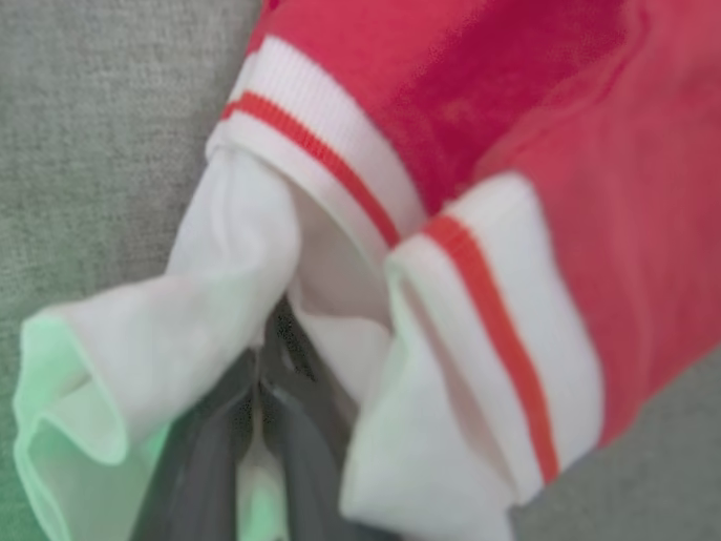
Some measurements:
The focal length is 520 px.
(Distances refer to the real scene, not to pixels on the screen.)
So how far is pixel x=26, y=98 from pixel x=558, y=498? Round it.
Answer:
roughly 13cm
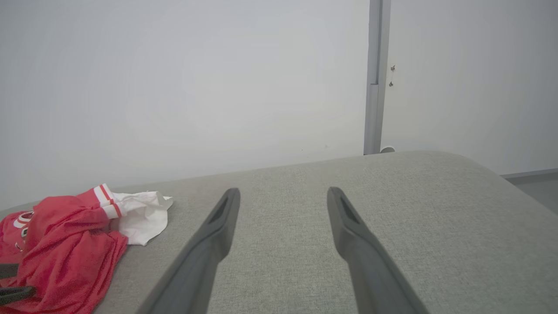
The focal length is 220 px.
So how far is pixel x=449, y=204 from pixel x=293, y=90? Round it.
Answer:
roughly 38cm
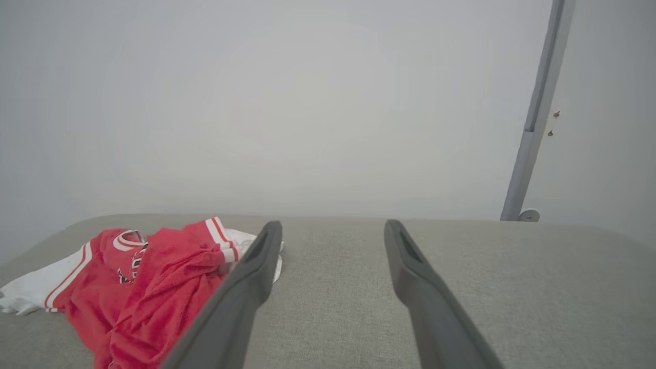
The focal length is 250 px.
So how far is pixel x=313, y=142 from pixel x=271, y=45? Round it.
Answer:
roughly 20cm
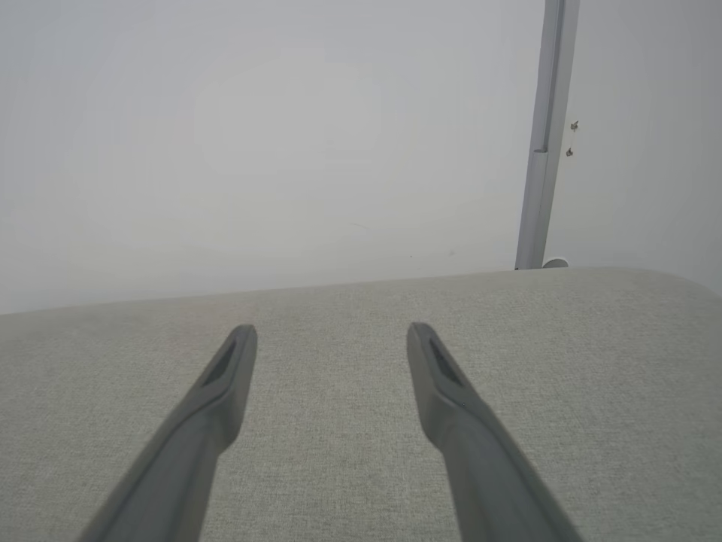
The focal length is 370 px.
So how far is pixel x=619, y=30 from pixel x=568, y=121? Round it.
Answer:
roughly 12cm
